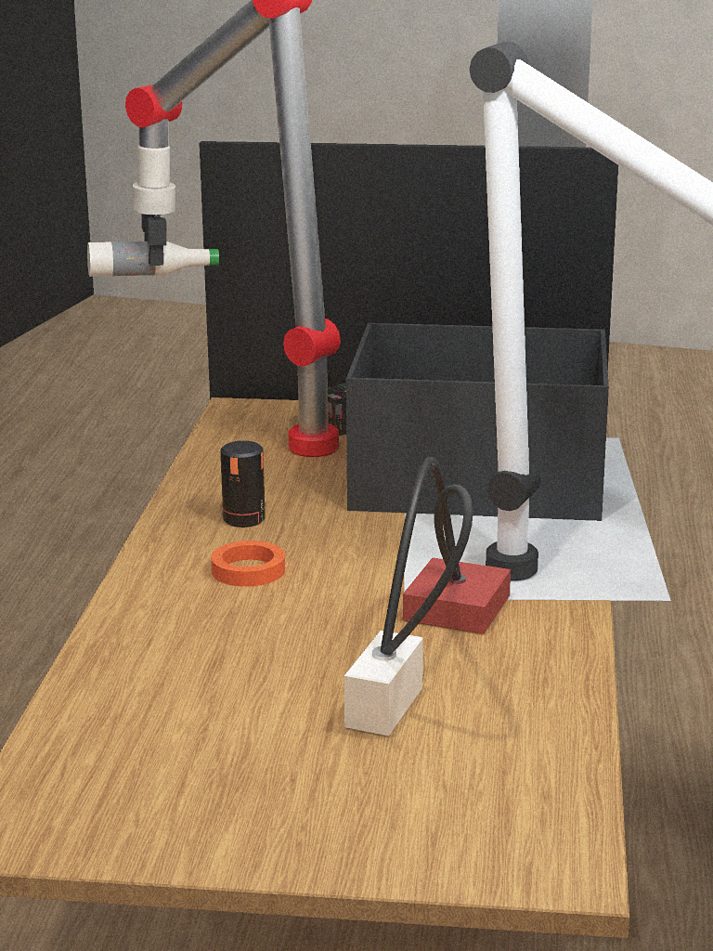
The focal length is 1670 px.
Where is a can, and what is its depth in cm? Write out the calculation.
Position in the image: (242, 483)
Edges: (241, 440), (244, 526)
Size in the image = sqrt((244 - 241)^2 + (526 - 440)^2) = 86 px
Actual size ≈ 13.4 cm
Distance = focal length * actual size / size in the image = 1670 * 13.4 / 86 = 260.2 cm
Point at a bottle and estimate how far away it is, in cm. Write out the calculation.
Position in the image: (138, 258)
Edges: (87, 259), (218, 256)
Size in the image = sqrt((218 - 87)^2 + (259 - 256)^2) = 131 px
Actual size ≈ 23.4 cm
Distance = focal length * actual size / size in the image = 1670 * 23.4 / 131 = 298.3 cm
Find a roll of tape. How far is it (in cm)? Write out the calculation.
Position in the image: (248, 573)
Edges: (211, 563), (284, 563)
Size in the image = 284 - 211 = 73 px
Actual size ≈ 10.6 cm
Distance = focal length * actual size / size in the image = 1670 * 10.6 / 73 = 242.5 cm
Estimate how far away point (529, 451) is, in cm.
257.0
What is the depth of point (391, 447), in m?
2.594
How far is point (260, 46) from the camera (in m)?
5.921
